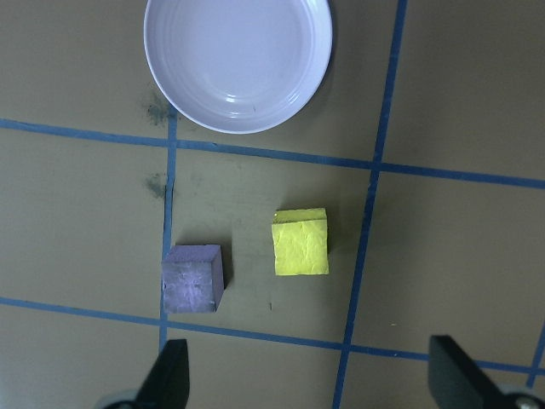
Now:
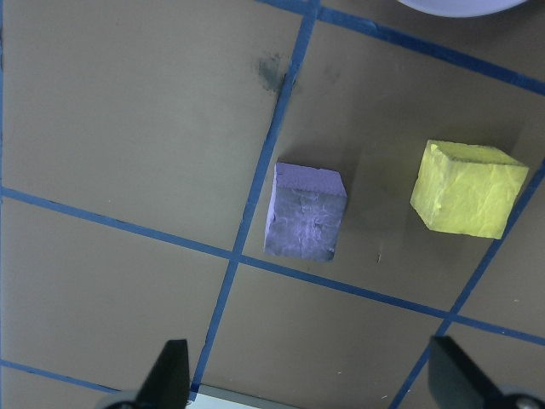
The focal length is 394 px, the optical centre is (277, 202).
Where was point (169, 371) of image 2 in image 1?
on the gripper
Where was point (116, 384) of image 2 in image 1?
out of view
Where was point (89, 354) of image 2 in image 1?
out of view
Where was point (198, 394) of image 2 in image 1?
out of view
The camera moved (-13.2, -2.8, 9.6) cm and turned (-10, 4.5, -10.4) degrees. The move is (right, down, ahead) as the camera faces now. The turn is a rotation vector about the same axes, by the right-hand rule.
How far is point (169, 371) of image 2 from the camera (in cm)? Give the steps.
Same point in image 1: it moves with the camera, so can't triangulate
Depth by eye: about 12.1 cm
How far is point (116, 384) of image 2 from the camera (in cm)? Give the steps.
Same point in image 1: out of view, so can't triangulate
Depth by eye: about 48.6 cm
